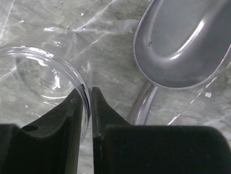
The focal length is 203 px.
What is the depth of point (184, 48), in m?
0.208
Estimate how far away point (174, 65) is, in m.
0.214
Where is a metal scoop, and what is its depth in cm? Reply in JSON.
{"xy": [191, 28], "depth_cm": 20.2}
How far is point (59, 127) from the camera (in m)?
0.071
